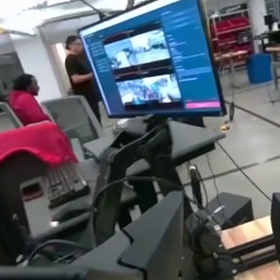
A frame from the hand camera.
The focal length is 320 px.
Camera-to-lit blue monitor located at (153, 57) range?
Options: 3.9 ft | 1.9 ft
3.9 ft
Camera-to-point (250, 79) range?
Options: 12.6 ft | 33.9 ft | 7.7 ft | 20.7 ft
20.7 ft
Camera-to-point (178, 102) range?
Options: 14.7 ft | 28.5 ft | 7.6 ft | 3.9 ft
3.9 ft
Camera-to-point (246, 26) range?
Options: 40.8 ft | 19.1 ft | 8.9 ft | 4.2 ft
19.1 ft
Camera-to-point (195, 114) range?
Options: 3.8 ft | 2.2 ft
3.8 ft
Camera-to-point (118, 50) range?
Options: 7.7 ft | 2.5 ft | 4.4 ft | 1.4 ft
4.4 ft
